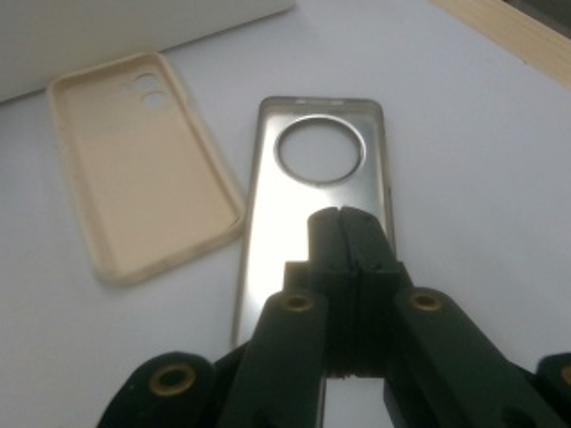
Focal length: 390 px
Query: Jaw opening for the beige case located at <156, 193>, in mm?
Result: 84
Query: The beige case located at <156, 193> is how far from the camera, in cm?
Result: 22.4
